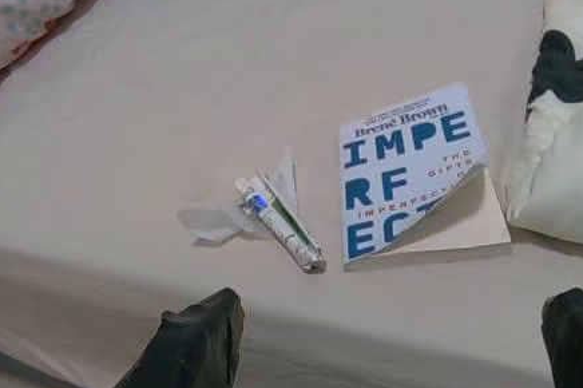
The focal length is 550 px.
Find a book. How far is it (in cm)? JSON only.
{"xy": [417, 189], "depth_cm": 48.5}
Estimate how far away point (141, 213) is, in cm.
54.6
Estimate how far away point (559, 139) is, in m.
0.440
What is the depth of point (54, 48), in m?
0.780
